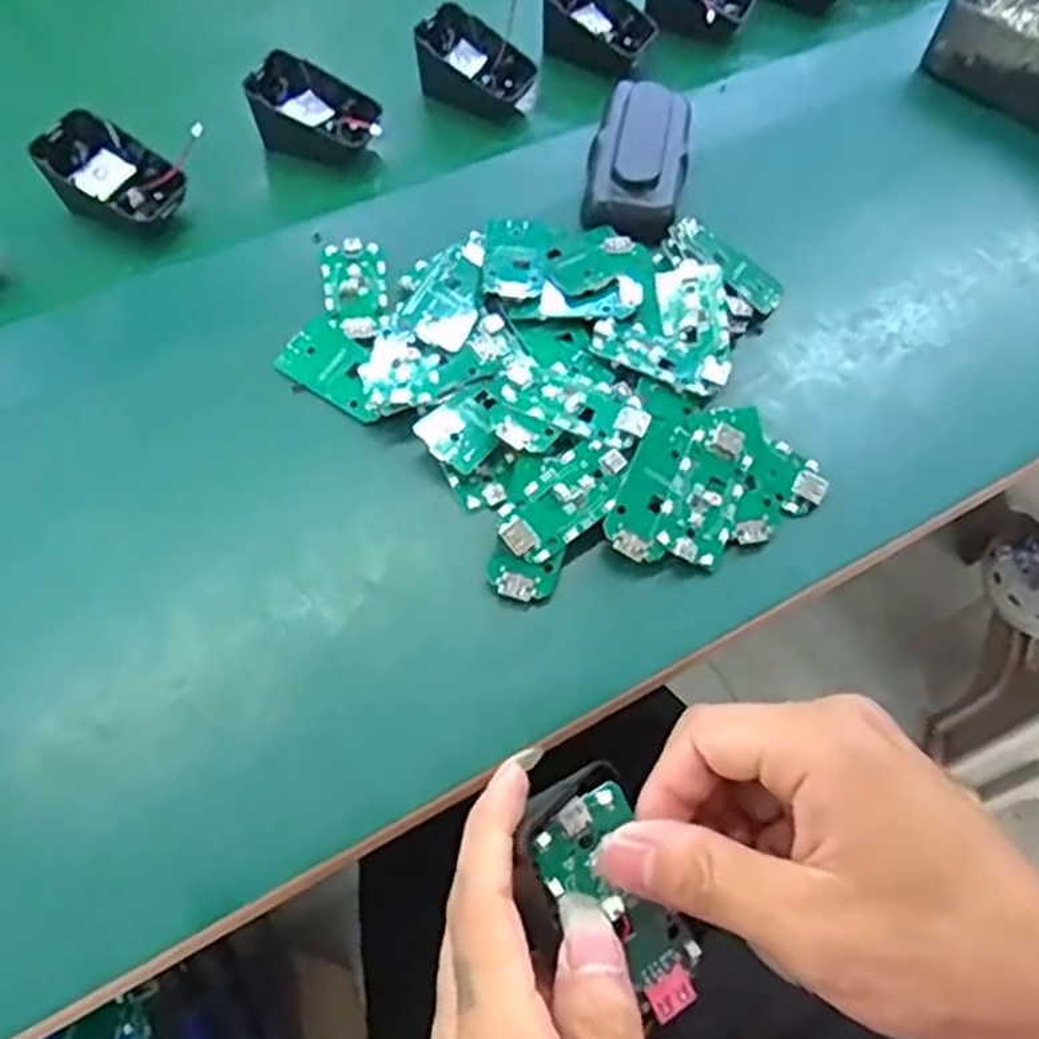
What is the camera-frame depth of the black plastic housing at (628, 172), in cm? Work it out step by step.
Edges: (657, 82), (619, 232)
Physical size across the view ≈ 8.5 cm
Size in pixels = √((657 − 619)² + (232 − 82)²) = 155 px
Focal length ≈ 860 px
Depth = focal length × physical size ÷ size in pixels = 860 × 8.5 ÷ 155 = 47.2 cm
